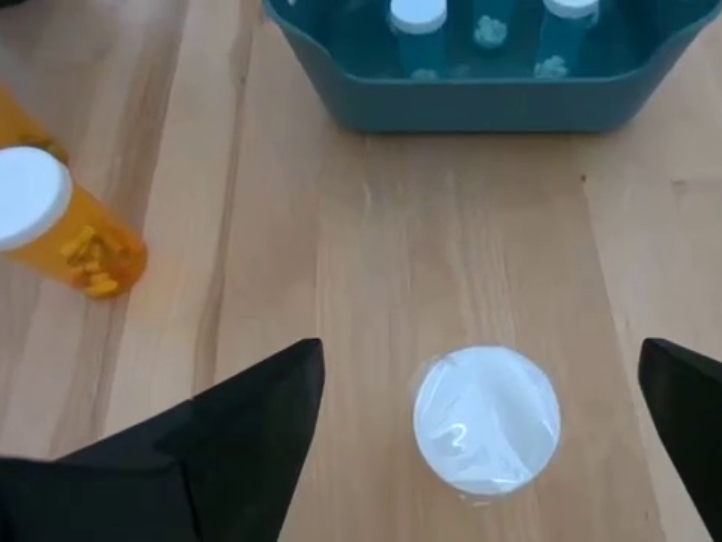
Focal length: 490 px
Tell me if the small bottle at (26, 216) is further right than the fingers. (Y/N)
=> N.
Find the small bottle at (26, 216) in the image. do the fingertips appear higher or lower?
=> In the image, the fingertips appear lower than the small bottle at (26, 216).
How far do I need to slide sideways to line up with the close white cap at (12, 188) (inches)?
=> Around 6.9 in left.
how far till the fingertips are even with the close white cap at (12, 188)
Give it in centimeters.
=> Roughly 9.2 cm.
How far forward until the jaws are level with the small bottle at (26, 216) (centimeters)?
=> 8.3 cm or so.
